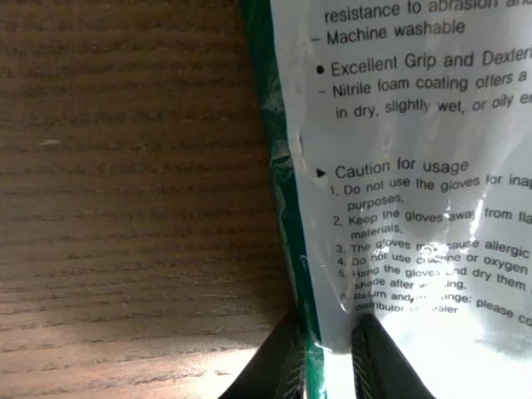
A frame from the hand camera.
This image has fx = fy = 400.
> For the next grasp on the packet at (424, 72), shift left or shift right?
Right.
> In the wrist camera, up or down from the end effector centerline, how far is the packet at (424, 72)? Round it.
6 cm up.
> Suppose you drive the end effector forward by 1.7 cm. Would you still come up short of the packet at (424, 72)? Reply YES or NO.
NO.
